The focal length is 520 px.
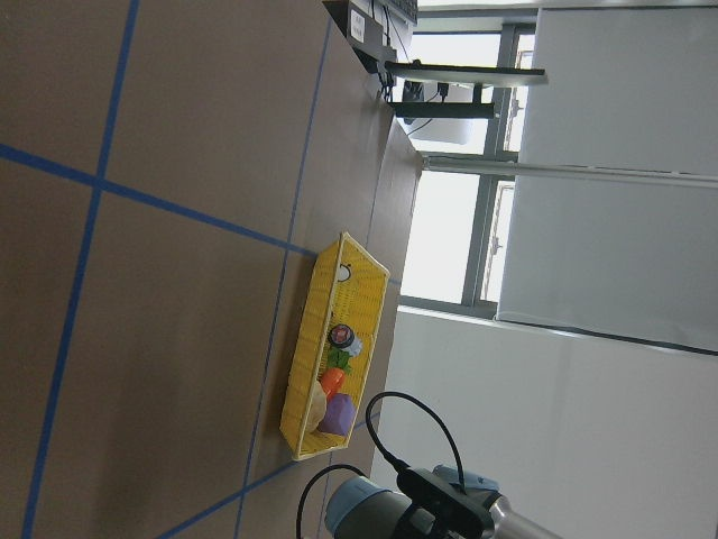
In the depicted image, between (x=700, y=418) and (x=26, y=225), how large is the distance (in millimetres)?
2700

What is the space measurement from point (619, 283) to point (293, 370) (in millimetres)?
2198

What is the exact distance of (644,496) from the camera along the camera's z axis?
2.336 meters

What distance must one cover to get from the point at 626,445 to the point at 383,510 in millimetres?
2248

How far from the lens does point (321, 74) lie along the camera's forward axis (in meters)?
0.859

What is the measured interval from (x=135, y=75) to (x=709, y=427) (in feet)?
8.788

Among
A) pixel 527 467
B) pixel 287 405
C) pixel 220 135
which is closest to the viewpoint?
pixel 220 135

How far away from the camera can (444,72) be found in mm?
1062

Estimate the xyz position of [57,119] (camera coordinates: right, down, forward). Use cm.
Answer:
(-24.3, -12.3, 41.9)

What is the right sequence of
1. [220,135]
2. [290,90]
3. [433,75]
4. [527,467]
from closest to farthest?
[220,135] < [290,90] < [433,75] < [527,467]

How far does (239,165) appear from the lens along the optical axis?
2.214 feet

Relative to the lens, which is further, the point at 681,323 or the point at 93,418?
the point at 681,323

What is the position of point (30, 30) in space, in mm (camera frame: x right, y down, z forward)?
(-245, -180, 387)

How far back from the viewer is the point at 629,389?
7.862 ft

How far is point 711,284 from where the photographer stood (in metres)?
2.474

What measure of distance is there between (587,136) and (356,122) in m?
2.073

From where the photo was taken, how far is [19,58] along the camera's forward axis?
1.255 ft

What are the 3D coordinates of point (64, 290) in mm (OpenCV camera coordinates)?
(-255, 16, 451)

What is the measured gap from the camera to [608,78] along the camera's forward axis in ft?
8.828

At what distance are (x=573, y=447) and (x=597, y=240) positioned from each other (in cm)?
101.9

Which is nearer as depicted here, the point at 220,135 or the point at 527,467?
the point at 220,135

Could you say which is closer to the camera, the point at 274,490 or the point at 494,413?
the point at 274,490

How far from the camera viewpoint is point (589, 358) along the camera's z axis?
8.043 feet
